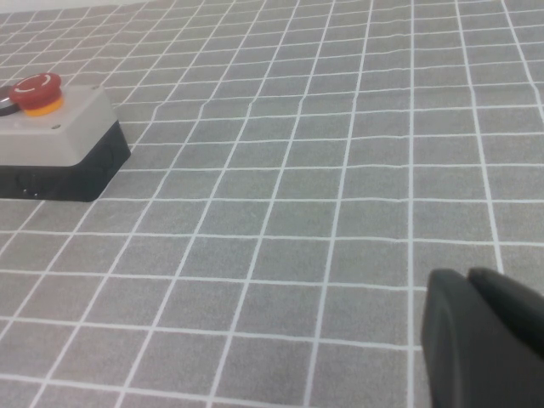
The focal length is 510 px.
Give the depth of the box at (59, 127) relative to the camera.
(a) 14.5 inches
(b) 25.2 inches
a
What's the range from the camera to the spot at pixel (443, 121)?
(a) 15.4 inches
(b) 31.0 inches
a
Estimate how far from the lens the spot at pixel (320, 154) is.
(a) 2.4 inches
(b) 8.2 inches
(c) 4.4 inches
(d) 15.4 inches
d
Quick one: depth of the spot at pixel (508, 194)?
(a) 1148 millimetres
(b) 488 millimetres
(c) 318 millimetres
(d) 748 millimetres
c
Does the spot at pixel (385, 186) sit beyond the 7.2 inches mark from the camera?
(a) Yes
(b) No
a
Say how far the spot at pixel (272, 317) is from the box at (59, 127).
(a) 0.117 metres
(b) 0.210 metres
b
